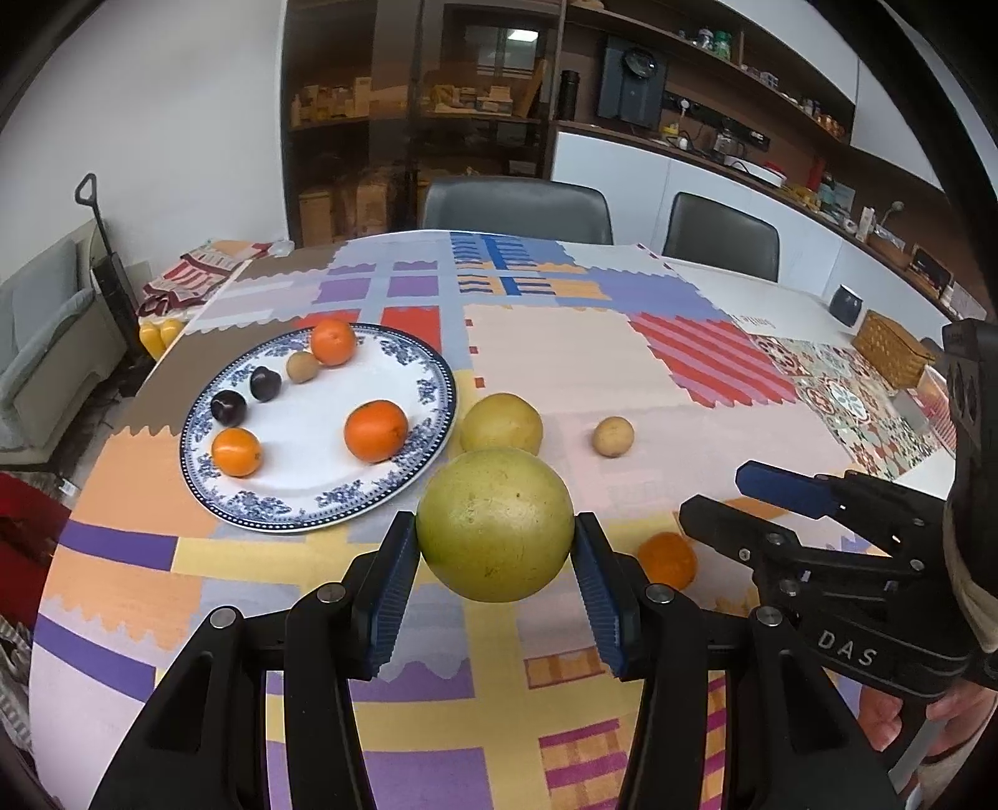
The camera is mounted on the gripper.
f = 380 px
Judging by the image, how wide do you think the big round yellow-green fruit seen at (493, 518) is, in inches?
About 1.7 inches.
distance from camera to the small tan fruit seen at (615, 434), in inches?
The depth is 9.7 inches.
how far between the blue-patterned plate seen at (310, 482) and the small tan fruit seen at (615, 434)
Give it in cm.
19.9 centimetres or so.
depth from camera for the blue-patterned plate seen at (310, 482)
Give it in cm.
21.8 centimetres.
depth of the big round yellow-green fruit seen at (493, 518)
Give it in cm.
Roughly 9.2 centimetres.
